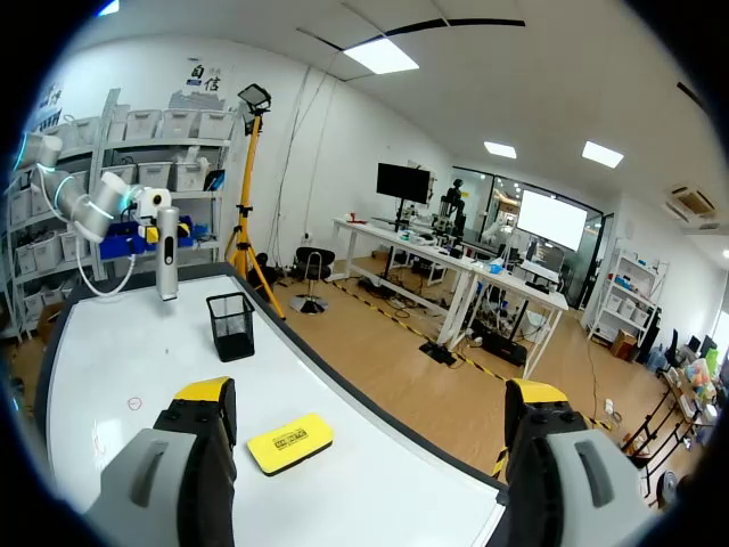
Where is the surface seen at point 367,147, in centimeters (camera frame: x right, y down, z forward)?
(-4.9, -199.0, 325.7)

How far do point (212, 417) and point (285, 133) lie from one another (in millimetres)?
2948

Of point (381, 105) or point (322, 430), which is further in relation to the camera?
point (381, 105)

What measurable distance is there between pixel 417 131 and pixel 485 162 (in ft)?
7.255

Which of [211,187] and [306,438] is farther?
[211,187]

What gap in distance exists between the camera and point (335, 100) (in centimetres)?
252.9

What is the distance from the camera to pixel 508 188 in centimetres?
485.7

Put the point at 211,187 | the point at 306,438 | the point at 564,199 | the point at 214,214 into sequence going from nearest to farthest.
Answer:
1. the point at 306,438
2. the point at 211,187
3. the point at 214,214
4. the point at 564,199

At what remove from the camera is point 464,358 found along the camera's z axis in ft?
6.040

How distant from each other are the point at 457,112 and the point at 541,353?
3425mm

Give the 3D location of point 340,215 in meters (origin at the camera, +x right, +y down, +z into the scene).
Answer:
(-0.442, -0.912, 3.379)

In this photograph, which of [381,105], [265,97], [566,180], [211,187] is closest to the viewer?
[265,97]

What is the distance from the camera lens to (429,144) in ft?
14.415

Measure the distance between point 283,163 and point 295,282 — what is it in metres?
1.396

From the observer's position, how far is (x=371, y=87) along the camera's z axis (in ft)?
8.576

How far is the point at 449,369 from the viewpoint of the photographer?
1670mm

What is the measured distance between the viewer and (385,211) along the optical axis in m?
4.102

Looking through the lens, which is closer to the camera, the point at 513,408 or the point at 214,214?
the point at 513,408

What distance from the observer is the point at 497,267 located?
5.348 feet

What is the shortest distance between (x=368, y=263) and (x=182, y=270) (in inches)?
129.96

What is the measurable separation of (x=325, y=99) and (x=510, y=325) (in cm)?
361.2

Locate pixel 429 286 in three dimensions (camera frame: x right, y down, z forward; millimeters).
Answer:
(881, 112, 3489)

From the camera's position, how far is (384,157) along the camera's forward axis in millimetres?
3588
